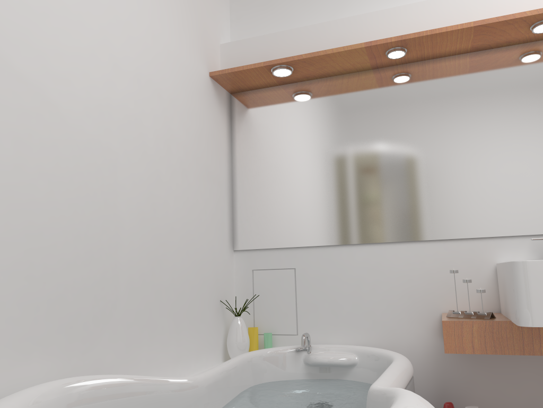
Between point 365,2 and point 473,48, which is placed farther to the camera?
point 365,2

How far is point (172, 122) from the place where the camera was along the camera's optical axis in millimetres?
2039

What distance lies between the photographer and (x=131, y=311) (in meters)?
1.67

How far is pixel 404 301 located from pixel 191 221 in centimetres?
106

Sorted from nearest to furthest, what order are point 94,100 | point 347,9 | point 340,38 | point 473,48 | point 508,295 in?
1. point 94,100
2. point 508,295
3. point 473,48
4. point 340,38
5. point 347,9

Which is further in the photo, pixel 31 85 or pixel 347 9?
pixel 347 9

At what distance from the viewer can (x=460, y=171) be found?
86.6 inches

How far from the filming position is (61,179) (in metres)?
1.41

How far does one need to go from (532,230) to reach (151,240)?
5.34 feet

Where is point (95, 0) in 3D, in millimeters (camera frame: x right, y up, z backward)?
(-608, 699, -1621)

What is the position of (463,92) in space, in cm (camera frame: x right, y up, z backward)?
(91, 53, -224)

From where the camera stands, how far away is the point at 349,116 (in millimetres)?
2416

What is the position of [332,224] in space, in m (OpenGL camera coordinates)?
(0.31, -0.10, -2.37)

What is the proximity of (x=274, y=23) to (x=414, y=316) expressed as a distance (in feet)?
5.68

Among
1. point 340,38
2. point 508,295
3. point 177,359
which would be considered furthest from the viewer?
point 340,38

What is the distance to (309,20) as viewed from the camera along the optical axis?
8.45 ft

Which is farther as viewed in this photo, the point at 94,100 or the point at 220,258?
the point at 220,258

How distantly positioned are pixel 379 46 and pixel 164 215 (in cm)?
124

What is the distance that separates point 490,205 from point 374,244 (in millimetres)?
549

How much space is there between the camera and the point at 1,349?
46.3 inches

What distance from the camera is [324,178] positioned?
95.2 inches

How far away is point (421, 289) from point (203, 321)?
1025 mm

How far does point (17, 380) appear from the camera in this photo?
121 cm
